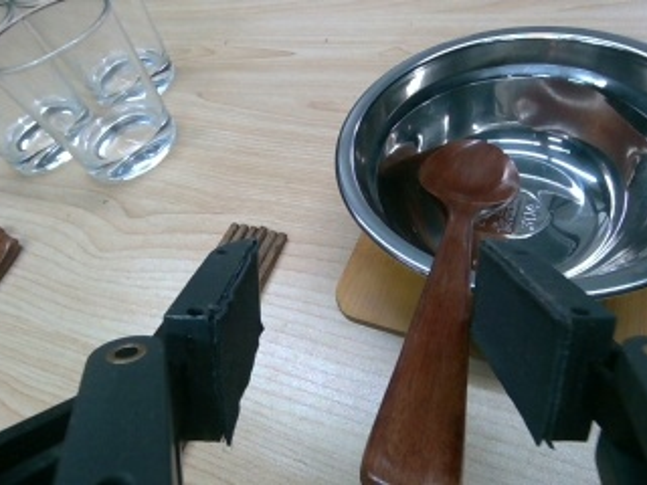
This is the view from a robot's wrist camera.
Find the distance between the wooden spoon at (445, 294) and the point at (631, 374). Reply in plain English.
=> The estimated distance from the point at (631, 374) to the wooden spoon at (445, 294) is 3.7 cm.
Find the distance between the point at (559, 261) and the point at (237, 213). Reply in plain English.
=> The estimated distance from the point at (237, 213) to the point at (559, 261) is 15.6 cm.
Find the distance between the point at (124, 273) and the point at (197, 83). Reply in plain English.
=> The estimated distance from the point at (197, 83) to the point at (124, 273) is 16.2 cm.
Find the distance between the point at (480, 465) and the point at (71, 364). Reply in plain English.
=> The estimated distance from the point at (71, 364) to the point at (480, 465) is 18.2 cm.
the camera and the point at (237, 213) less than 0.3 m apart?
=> yes
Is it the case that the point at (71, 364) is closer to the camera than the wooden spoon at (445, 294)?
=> no
